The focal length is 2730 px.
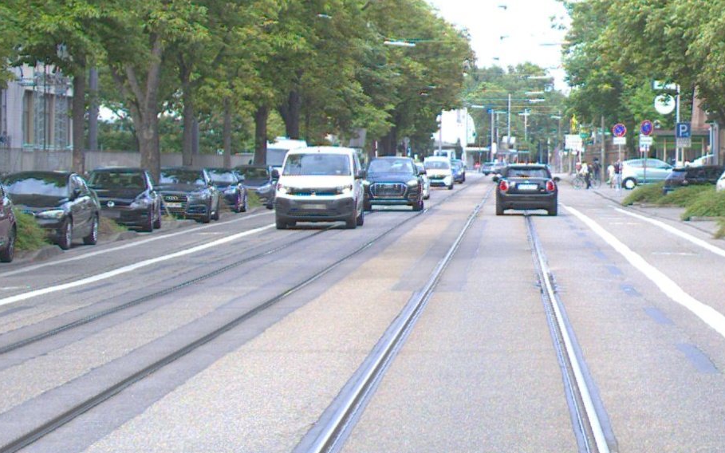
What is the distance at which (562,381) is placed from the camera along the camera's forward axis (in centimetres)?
1862

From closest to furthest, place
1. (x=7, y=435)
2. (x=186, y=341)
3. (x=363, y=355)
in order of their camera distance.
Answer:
(x=7, y=435) < (x=363, y=355) < (x=186, y=341)

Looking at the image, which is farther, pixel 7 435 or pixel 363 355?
pixel 363 355

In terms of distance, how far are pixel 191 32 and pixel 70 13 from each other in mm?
10373

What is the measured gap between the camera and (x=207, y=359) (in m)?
20.8

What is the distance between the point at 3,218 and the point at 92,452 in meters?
28.1

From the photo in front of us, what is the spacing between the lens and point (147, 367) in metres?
20.0

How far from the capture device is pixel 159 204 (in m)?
61.5

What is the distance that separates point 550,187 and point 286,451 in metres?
60.5

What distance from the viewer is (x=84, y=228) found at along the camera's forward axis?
5088 cm

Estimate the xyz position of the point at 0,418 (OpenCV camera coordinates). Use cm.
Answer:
(-210, 111, 1602)

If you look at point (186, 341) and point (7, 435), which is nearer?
point (7, 435)

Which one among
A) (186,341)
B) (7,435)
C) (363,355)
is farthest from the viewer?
(186,341)

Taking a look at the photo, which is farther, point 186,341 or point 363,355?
point 186,341

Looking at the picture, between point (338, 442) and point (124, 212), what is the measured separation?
42.7 metres

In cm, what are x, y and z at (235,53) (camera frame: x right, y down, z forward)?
(-356, -482, 7693)

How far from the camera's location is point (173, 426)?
15465mm

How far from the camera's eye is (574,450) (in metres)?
14.3

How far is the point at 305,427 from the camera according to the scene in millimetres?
15461

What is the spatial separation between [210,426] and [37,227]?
29.5m

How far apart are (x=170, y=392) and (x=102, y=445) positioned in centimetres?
330

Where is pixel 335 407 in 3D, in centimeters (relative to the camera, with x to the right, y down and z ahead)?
(-16, 109, 1663)

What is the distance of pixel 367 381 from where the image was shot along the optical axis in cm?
1855
